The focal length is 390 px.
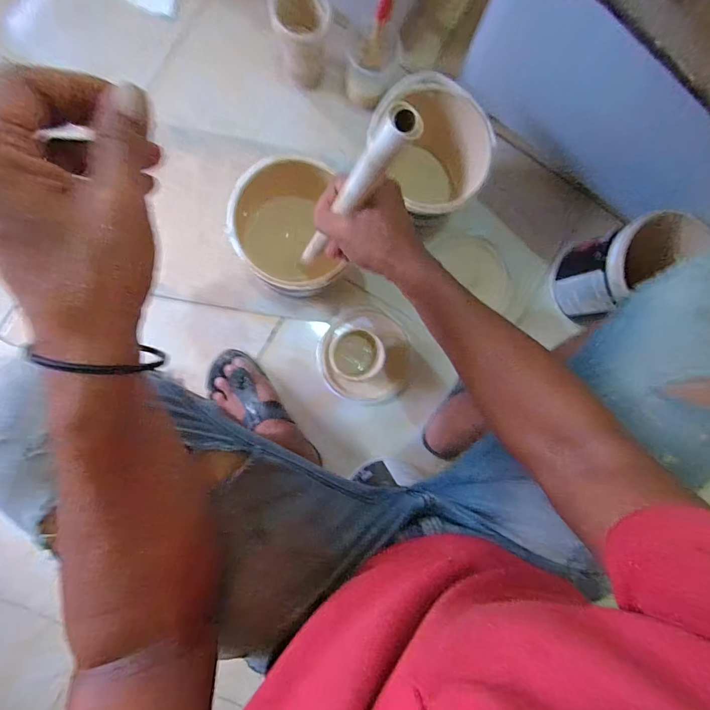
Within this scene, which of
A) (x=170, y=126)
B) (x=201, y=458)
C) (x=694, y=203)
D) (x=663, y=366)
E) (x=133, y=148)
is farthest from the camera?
(x=170, y=126)

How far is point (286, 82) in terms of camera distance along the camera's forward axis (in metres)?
0.728

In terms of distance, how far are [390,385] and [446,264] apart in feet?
0.834

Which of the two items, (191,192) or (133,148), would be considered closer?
(133,148)

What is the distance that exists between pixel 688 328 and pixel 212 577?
467 mm

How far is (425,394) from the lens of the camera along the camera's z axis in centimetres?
74.4

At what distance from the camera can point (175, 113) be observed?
0.680 m

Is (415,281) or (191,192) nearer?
(415,281)

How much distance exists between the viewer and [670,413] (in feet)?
1.186

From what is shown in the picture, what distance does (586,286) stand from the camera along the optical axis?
0.702 meters

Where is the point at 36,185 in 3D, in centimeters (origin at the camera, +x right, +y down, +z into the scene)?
(-13.6, -7.3, 16.8)

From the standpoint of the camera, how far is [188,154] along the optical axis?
689 millimetres

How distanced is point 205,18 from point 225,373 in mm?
634

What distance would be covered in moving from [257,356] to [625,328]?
565 millimetres

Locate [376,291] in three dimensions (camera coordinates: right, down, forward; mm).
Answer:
(40, -119, 736)

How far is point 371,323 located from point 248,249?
0.255 metres

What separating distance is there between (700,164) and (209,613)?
2.684 ft

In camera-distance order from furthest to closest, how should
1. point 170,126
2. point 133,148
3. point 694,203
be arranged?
point 170,126, point 694,203, point 133,148

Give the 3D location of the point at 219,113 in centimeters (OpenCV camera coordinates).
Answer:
(-24.3, -43.3, 70.1)

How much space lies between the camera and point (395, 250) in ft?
1.266

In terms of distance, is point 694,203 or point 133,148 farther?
point 694,203

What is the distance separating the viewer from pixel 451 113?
0.589 m

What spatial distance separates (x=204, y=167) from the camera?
69.9 centimetres
